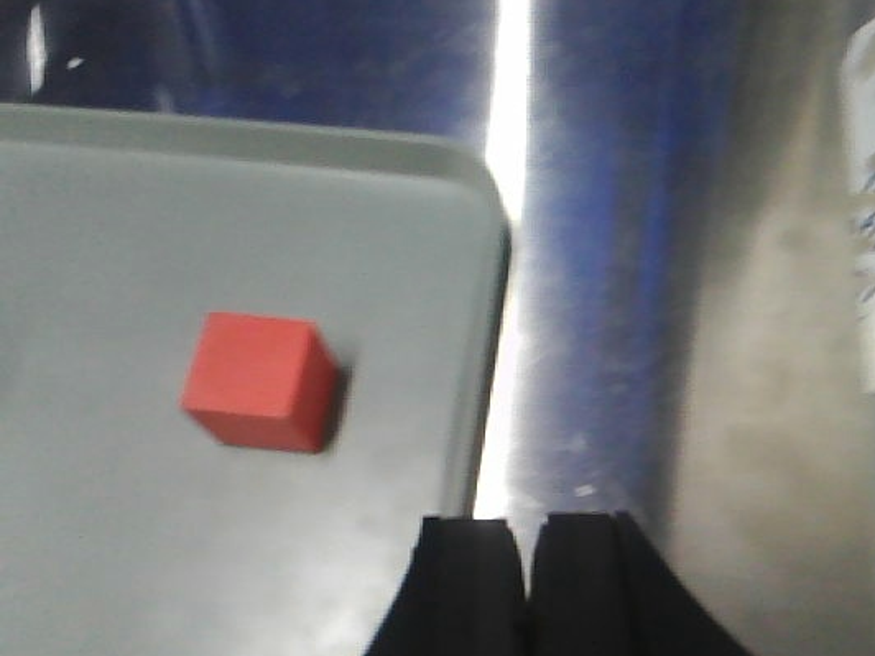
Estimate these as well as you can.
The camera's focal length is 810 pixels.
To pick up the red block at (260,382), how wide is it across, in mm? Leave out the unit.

50

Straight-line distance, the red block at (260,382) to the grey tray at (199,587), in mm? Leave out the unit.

70

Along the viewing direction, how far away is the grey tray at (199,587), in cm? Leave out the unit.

26.2

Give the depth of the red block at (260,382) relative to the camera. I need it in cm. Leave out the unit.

25.7

